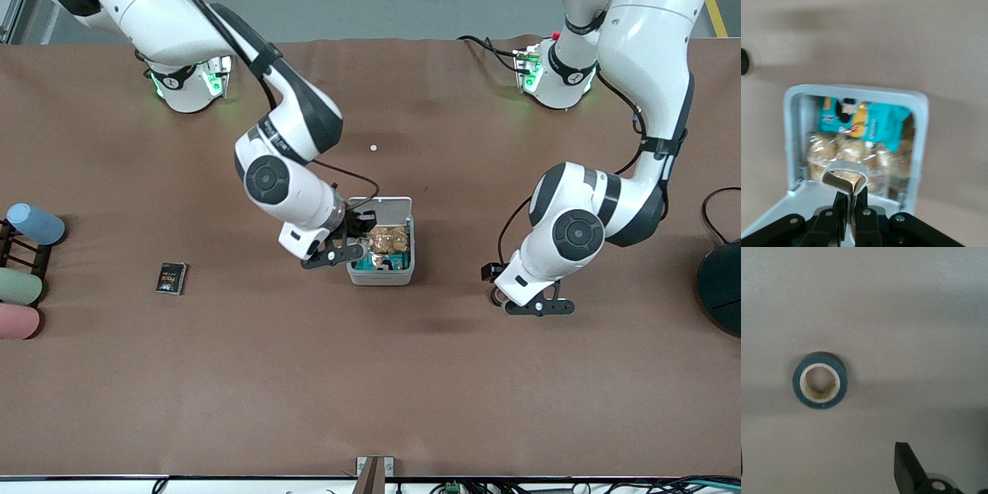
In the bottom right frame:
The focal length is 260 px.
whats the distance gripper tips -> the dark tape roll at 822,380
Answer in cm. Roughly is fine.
~10 cm
